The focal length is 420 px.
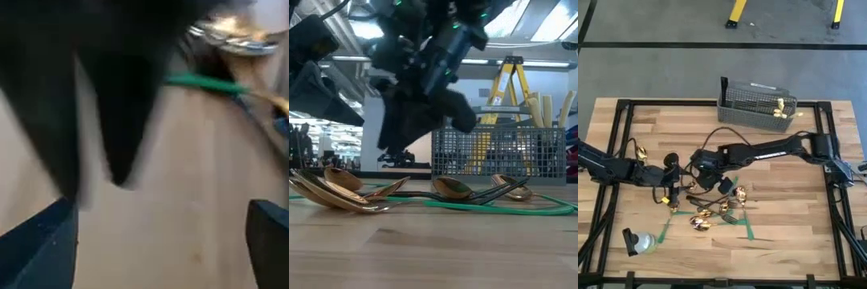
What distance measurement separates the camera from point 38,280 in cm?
7.2

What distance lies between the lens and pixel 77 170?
0.137 metres

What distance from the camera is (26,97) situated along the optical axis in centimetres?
12.1

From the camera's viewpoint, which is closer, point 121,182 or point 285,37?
point 121,182

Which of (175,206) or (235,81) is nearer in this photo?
(175,206)

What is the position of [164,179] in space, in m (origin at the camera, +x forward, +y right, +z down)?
(0.226, 0.010, 0.019)

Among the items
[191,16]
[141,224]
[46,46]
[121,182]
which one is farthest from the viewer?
[141,224]

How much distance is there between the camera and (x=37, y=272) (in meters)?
0.072

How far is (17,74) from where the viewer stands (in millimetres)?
119

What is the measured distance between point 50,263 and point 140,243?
0.420 ft

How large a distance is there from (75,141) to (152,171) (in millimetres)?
102

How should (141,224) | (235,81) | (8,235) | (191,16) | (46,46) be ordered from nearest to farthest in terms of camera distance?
(8,235)
(46,46)
(191,16)
(141,224)
(235,81)

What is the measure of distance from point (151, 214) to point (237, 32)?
0.505 feet

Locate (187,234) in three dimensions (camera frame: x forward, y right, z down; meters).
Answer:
(0.205, 0.020, 0.044)

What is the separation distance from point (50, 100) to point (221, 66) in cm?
18.1

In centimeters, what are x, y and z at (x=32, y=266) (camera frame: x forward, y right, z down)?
(6.8, -1.9, 2.0)

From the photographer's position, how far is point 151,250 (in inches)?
7.90

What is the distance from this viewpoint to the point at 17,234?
80 millimetres

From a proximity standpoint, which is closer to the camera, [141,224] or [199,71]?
[141,224]

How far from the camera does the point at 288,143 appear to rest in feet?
0.773

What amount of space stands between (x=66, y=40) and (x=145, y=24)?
0.031 meters

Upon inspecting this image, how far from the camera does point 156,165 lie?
0.764 ft
